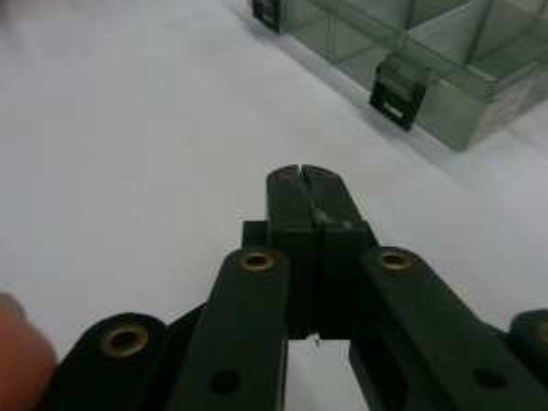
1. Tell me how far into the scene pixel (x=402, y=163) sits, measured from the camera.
188 mm
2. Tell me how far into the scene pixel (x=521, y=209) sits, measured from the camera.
169 mm
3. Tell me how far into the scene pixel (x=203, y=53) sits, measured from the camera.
255 mm
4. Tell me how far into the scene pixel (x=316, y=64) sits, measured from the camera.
241 mm
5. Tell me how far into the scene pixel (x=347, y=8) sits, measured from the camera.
198 mm
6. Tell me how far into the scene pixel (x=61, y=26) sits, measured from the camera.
287 mm
